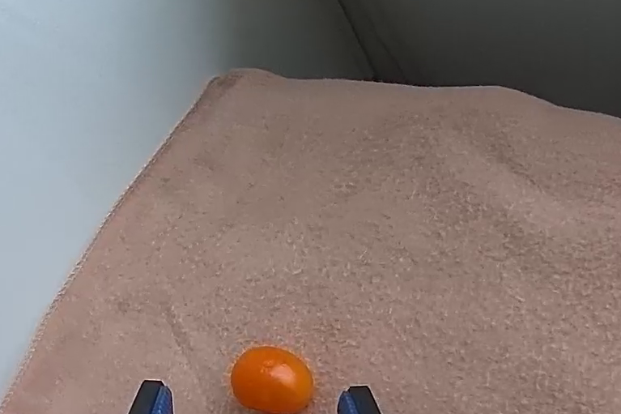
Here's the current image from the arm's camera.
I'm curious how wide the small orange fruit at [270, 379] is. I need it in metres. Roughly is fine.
0.03 metres
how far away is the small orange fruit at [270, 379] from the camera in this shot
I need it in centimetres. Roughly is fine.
16 centimetres
